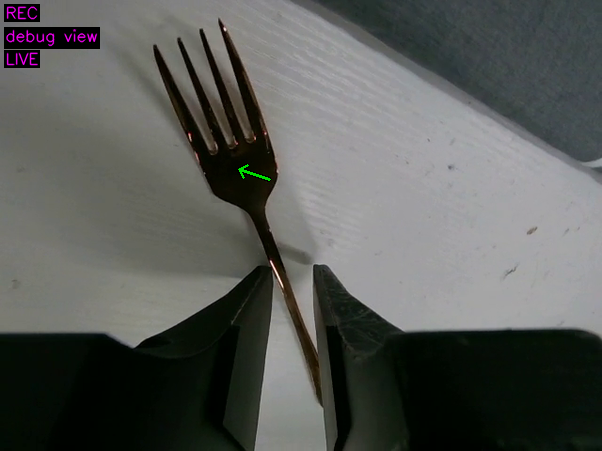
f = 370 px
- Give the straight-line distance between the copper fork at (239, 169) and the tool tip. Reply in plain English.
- The fingertips are 5.0cm from the copper fork at (239, 169).
